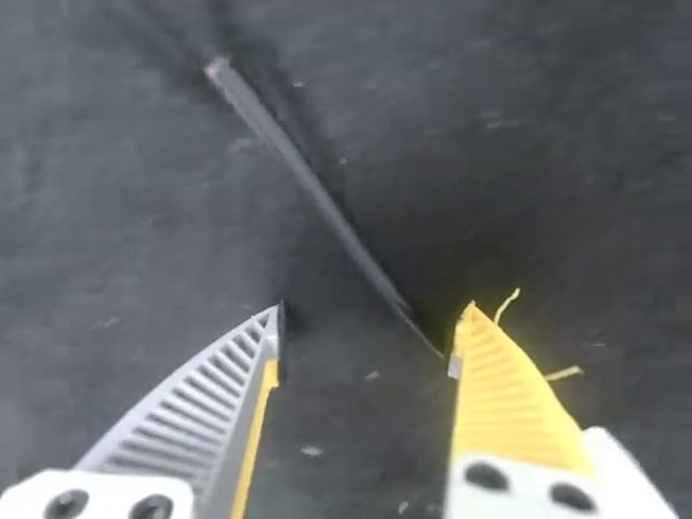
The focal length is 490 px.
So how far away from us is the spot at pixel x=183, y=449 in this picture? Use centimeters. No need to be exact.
Approximately 8 cm.

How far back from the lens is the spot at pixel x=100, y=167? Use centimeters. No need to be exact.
Estimated at 10 cm.

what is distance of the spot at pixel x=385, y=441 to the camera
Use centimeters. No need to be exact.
14 cm from the camera.

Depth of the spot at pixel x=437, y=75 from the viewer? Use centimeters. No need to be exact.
Approximately 10 cm.

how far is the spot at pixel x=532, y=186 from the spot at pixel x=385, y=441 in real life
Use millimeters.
82 mm

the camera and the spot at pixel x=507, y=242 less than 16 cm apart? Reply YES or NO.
YES

